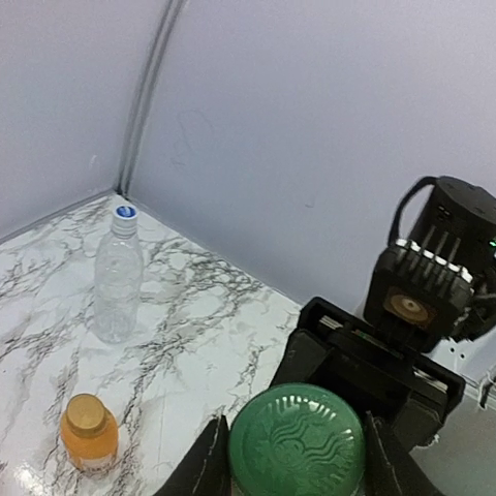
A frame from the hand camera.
Query: Which vertical edge of the picture, right or left, is nearest to the orange juice bottle at column 88, row 443?
Result: Left.
Query: Turned a quarter turn clockwise, would the dark green cap at column 298, row 443 sit above the orange juice bottle at column 88, row 443 in the picture?
Result: No.
